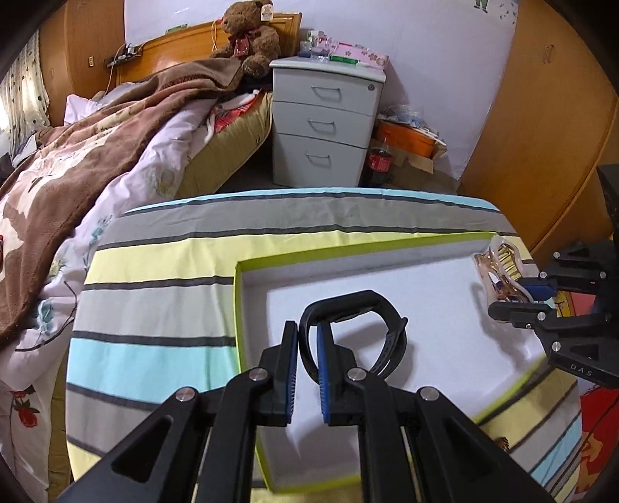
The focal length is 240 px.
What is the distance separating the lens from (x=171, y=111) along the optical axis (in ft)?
1.51

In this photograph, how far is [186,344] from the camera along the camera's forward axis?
15.2cm

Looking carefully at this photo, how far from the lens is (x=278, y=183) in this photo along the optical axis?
1.05 m

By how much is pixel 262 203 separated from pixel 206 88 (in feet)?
2.26

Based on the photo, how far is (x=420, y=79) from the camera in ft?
2.68

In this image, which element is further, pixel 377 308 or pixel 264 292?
pixel 264 292

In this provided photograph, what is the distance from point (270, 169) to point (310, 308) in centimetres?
110.9

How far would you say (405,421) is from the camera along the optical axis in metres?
0.07

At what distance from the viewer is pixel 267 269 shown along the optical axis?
0.17 metres

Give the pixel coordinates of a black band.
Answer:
(387, 321)

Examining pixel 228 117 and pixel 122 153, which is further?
pixel 228 117

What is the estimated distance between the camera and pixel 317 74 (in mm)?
617

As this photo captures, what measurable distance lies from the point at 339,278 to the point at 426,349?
0.09m

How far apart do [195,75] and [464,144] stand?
4.503 feet

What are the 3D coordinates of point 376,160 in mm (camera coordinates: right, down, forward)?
(304, -458, 927)

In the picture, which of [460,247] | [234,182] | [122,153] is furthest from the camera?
[234,182]

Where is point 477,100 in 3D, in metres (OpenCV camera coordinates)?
(0.900, -0.872, 0.769)

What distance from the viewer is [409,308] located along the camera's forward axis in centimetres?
18.3
